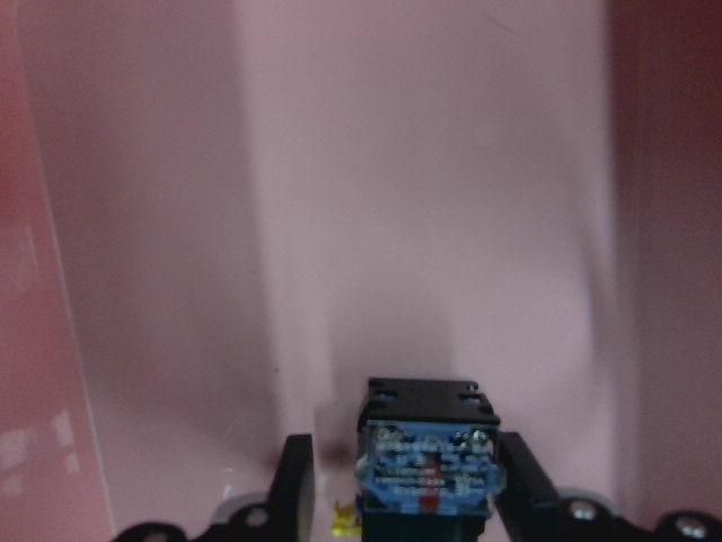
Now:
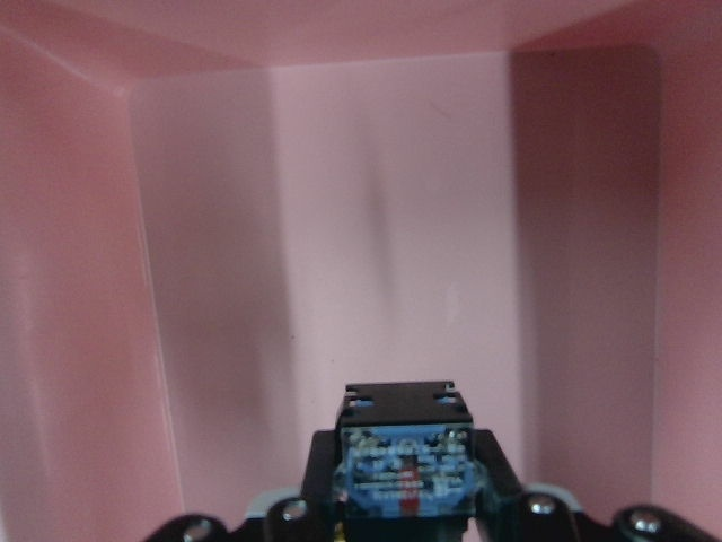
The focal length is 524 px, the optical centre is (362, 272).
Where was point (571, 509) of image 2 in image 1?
on the gripper
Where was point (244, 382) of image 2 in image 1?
[212, 432]
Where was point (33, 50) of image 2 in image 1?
out of view
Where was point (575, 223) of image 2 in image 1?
[703, 191]
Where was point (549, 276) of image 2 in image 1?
[662, 271]
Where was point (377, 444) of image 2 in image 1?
moved
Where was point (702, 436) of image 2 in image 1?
out of view
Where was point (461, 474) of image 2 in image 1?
moved
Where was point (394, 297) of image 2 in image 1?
[428, 307]
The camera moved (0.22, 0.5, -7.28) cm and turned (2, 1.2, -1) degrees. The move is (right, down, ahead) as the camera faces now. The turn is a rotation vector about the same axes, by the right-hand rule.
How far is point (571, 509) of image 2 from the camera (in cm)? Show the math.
In image 1: it moves with the camera, so can't triangulate
Estimated depth: about 11.2 cm
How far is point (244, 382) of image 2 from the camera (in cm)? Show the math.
In image 1: (212, 432)
Lens distortion: small
With the camera's turn undone = (212, 432) rotated by (-2, -1.2, 1) degrees = (195, 451)
Disparity in y = 451 - 382 = 69 px
Pixels from centre = 451 - 272 = 179 px
Depth = (focal length * move down - pixels from centre * move ahead) / disparity = (524 * 0.5 - 179 * (-7.28)) / 69 = (262 - (-1303.12)) / 69 = 1565.12 / 69 = 22.7 cm
